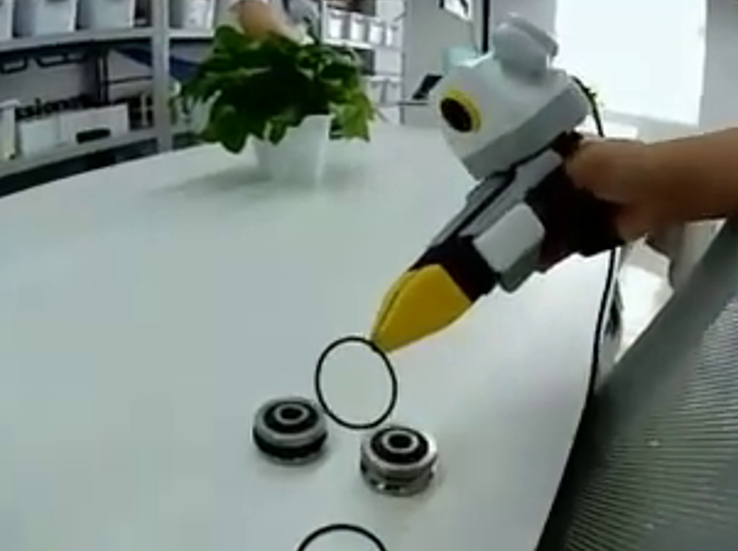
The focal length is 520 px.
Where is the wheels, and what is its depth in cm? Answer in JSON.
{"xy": [290, 432], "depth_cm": 28.4}
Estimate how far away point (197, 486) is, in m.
0.266
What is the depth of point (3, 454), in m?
0.269
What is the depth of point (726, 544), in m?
0.160
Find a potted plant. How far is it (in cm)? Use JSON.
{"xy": [275, 86], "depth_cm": 82.4}
